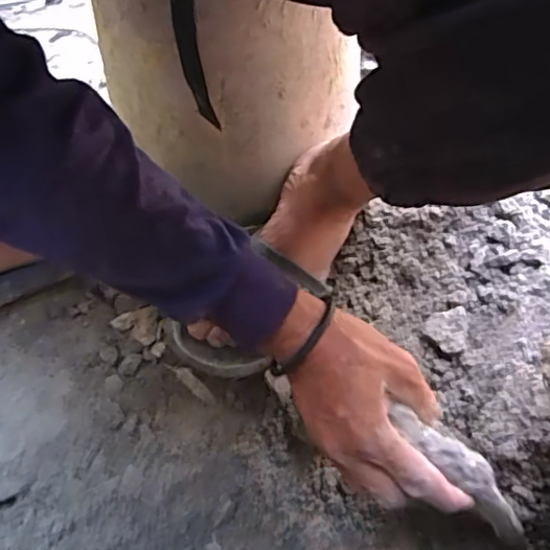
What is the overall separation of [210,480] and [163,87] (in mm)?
350

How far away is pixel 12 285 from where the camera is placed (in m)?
0.576

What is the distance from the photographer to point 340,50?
554 mm

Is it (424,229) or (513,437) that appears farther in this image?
(424,229)

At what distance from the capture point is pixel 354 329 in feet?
1.343

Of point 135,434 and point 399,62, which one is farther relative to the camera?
point 135,434

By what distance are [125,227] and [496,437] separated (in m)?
0.311

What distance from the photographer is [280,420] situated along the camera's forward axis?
1.745 ft

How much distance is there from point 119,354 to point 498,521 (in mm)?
362

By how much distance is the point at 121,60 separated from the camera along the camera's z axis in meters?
0.529

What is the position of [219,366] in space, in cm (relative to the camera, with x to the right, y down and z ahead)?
(-5.1, 8.2, 53.9)

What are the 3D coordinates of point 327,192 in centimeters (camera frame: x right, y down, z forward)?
(4.6, -7.3, 51.1)

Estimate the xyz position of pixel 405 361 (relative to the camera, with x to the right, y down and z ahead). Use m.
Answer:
(0.090, 0.059, 0.409)

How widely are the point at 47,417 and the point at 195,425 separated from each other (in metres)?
0.138

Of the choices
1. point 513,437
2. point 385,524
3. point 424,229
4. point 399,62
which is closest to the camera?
point 399,62

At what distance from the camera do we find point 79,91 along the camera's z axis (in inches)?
13.90

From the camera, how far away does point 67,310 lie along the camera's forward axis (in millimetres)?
615

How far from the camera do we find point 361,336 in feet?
1.339

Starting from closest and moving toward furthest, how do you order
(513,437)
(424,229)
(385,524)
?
(513,437) → (385,524) → (424,229)

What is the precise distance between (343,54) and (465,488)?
398 mm

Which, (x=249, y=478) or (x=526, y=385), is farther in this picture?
(x=249, y=478)

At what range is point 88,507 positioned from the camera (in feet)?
1.705

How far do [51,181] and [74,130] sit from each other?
0.115 ft
